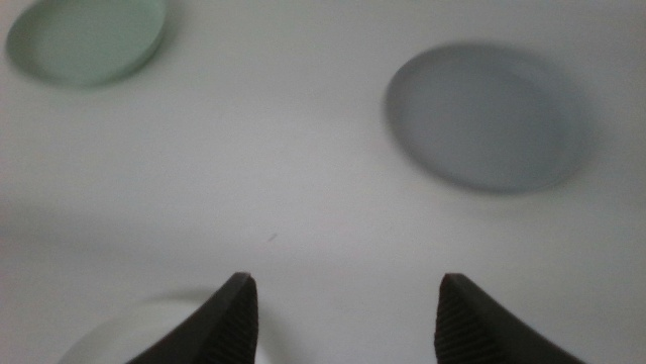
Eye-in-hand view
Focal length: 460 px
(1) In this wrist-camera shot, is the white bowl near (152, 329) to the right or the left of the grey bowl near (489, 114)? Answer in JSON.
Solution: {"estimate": "left"}
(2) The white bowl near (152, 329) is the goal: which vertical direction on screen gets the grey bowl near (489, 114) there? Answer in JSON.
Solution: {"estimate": "down"}
